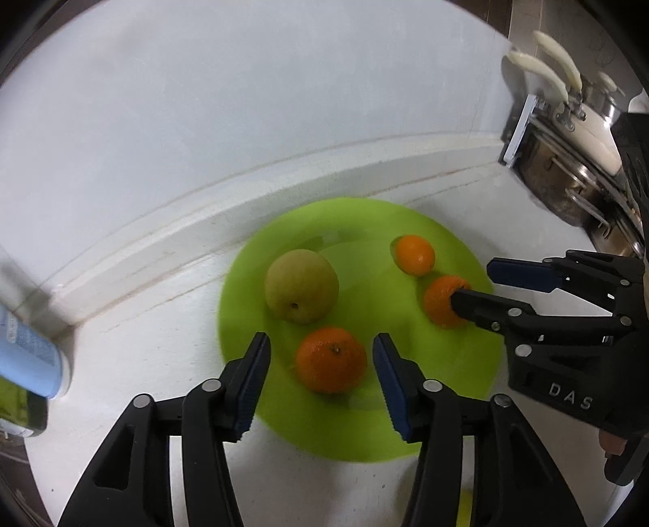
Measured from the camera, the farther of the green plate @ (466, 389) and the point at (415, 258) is the point at (415, 258).
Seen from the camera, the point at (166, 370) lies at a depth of 16.0 centimeters.
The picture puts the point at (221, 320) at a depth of 16.3 centimeters.
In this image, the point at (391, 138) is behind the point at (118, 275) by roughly 6.6 centimeters.
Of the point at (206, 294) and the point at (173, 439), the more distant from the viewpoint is the point at (206, 294).
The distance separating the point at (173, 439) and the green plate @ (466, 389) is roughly 21.5 centimeters.
